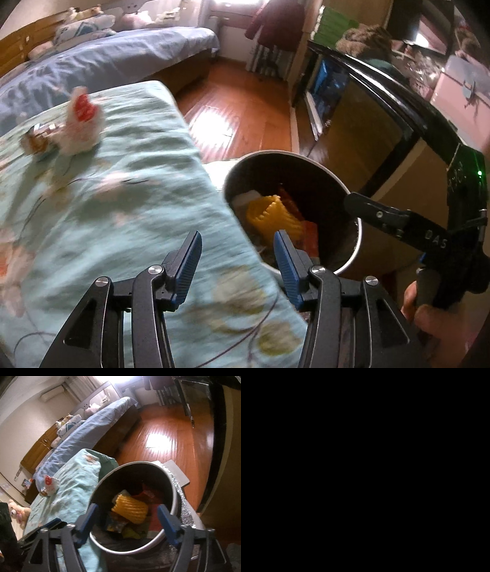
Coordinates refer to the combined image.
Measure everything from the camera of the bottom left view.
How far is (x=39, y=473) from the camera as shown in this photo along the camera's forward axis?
63.6 centimetres

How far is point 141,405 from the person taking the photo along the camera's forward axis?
2.09 meters

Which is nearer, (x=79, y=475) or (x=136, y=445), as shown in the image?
(x=79, y=475)

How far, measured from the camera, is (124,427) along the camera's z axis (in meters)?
1.28

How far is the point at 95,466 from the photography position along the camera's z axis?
0.38 meters

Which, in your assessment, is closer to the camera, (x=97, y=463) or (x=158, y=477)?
(x=158, y=477)

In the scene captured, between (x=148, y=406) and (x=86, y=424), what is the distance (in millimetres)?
1919

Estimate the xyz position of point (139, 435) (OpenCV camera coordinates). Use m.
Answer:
(0.242, -0.507, 1.267)

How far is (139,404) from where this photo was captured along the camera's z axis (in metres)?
2.02

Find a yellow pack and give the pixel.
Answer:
(133, 508)

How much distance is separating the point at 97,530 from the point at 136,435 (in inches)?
51.41

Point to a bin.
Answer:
(172, 484)

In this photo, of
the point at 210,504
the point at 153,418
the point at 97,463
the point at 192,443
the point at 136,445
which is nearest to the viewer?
the point at 210,504

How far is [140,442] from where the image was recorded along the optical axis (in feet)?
3.77

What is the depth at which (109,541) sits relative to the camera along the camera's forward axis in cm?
18.3

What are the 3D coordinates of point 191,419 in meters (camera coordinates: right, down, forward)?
(0.309, -0.247, 0.317)

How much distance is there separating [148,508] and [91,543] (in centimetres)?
15.4

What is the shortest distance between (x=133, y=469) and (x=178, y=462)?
0.61 metres

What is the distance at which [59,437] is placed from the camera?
88.87 inches
